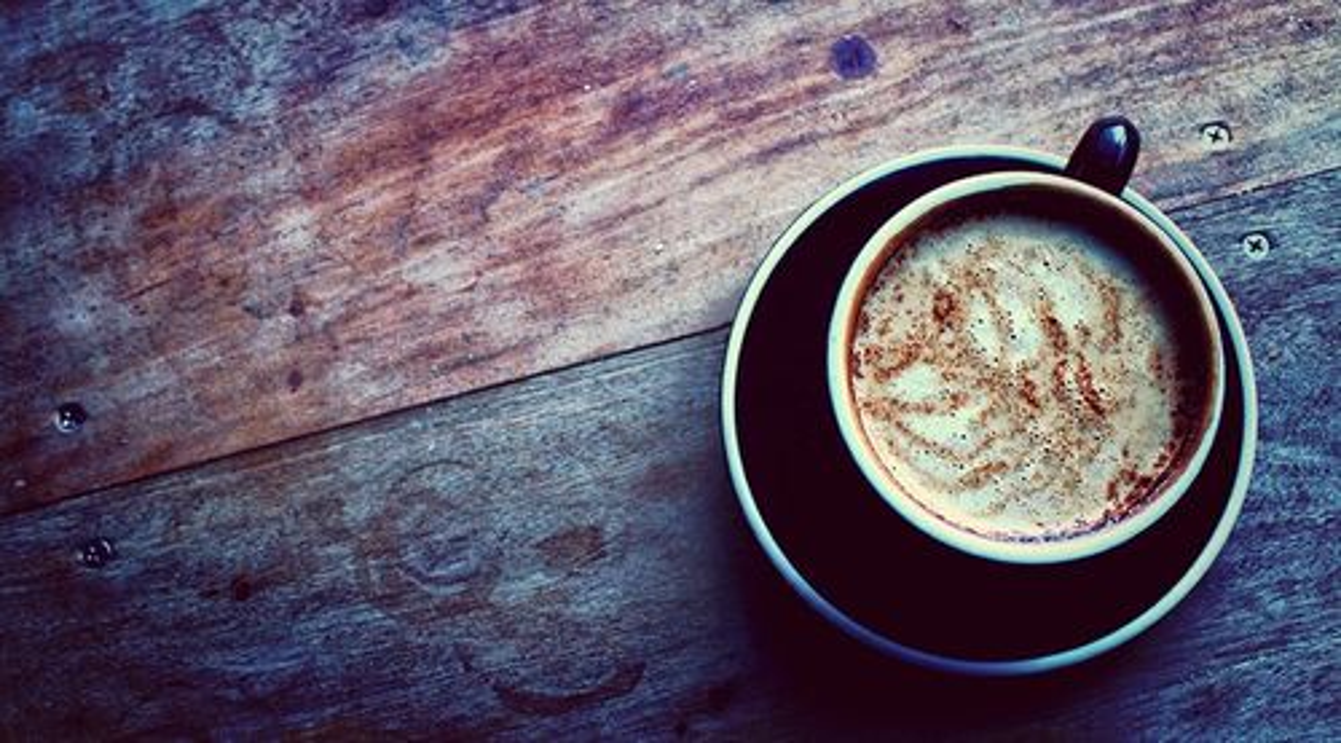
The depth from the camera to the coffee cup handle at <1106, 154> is 522 mm.
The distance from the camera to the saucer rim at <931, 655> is 552 mm.
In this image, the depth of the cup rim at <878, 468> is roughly 510 mm.
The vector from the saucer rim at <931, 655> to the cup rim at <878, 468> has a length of 71 mm.
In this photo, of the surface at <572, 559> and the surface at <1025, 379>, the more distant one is the surface at <572, 559>.
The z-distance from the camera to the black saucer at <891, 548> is 528 mm.
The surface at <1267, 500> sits 592 mm from the camera.
